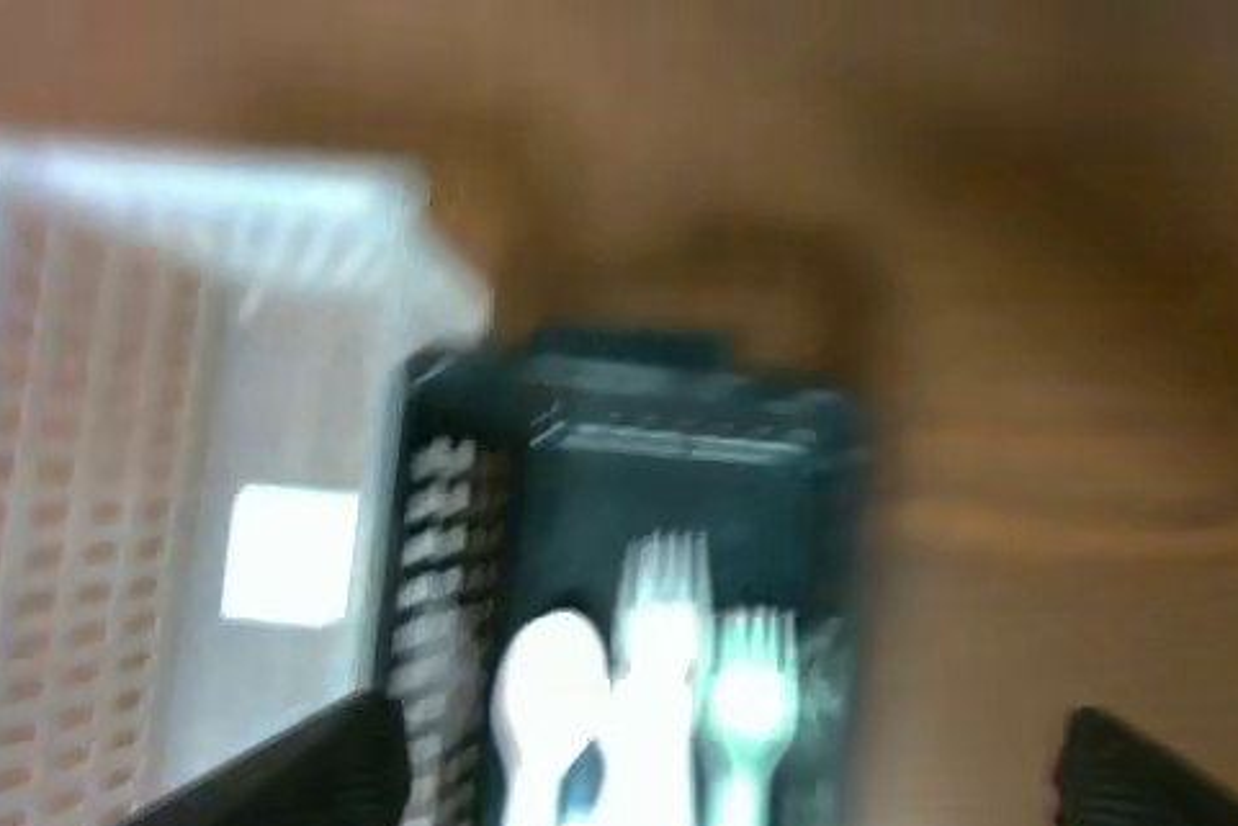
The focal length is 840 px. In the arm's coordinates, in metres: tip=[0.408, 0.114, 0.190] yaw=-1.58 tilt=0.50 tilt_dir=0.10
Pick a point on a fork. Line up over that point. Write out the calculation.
Fork: at (752, 693)
Where the gripper would land: (762, 602)
Error right in the image ≈ -0.004 m
Error up in the image ≈ -0.029 m
Image right, in the arm's axes = (cos(yaw), sin(yaw)) = (cos(-1.58), sin(-1.58)) = (-0.009, -1.000)
Image up, in the arm's axes = (-sin(yaw), cos(yaw)) = (1.000, -0.009)
Move = error right × image right + error up × image up = -0.004 × (-0.009, -1.000) + (-0.029) × (1.000, -0.009) = (-0.029, 0.004) m
New position = tip + move = (0.408, 0.114) + (-0.029, 0.004) = (0.379, 0.118) m
Distance to move = √((-0.029)² + 0.004²) = 0.029 m
Lined up to begin with (within 0.02 m)? 0.029 ≥ 0.02, so no
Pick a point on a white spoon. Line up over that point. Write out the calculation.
White spoon: at (554, 667)
Where the gripper would land: (762, 602)
Error right in the image ≈ -0.070 m
Error up in the image ≈ -0.022 m
Image right, in the arm's axes = (cos(yaw), sin(yaw)) = (cos(-1.58), sin(-1.58)) = (-0.009, -1.000)
Image up, in the arm's axes = (-sin(yaw), cos(yaw)) = (1.000, -0.009)
Move = error right × image right + error up × image up = -0.070 × (-0.009, -1.000) + (-0.022) × (1.000, -0.009) = (-0.021, 0.070) m
New position = tip + move = (0.408, 0.114) + (-0.021, 0.070) = (0.387, 0.184) m
Distance to move = √((-0.021)² + 0.070²) = 0.073 m
Lined up to begin with (within 0.02 m)? 0.073 ≥ 0.02, so no
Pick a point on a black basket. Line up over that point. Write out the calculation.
Black basket: at (593, 438)
Where the gripper would land: (762, 602)
Error right in the image ≈ -0.060 m
Error up in the image ≈ 0.055 m
Image right, in the arm's axes = (cos(yaw), sin(yaw)) = (cos(-1.58), sin(-1.58)) = (-0.009, -1.000)
Image up, in the arm's axes = (-sin(yaw), cos(yaw)) = (1.000, -0.009)
Move = error right × image right + error up × image up = -0.060 × (-0.009, -1.000) + 0.055 × (1.000, -0.009) = (0.056, 0.060) m
New position = tip + move = (0.408, 0.114) + (0.056, 0.060) = (0.464, 0.174) m
Distance to move = √(0.056² + 0.060²) = 0.082 m
Lined up to begin with (within 0.02 m)? 0.082 ≥ 0.02, so no
